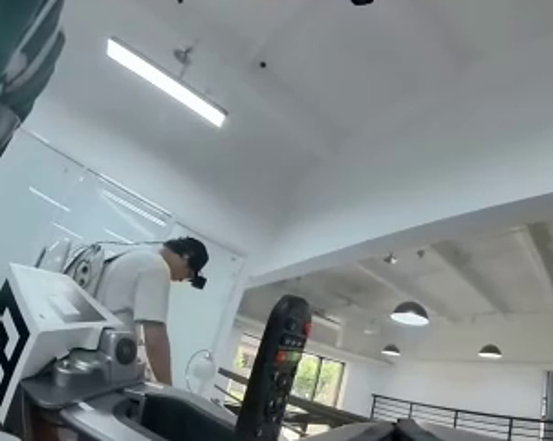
pixel [195, 139] range from camera	3.94 m
pixel [416, 57] → pixel [411, 112] length	0.51 m
3D dist pixel [334, 81] to pixel [343, 218]	1.47 m
real distance pixel [330, 209] to pixel [464, 116]	1.43 m
